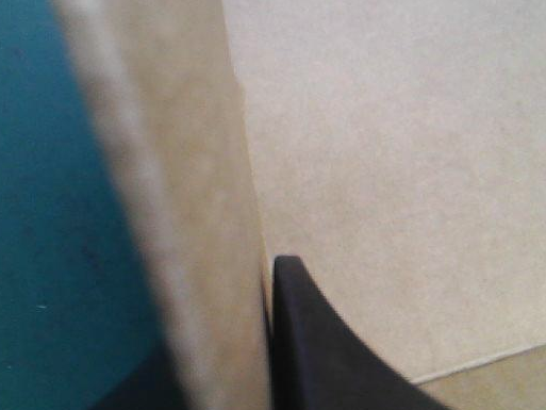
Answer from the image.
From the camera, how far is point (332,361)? 0.079 metres
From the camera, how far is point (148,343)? 0.215 metres
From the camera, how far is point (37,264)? 0.201 metres
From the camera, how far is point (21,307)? 0.204 metres
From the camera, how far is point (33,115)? 0.184 metres
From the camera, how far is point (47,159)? 0.189 metres
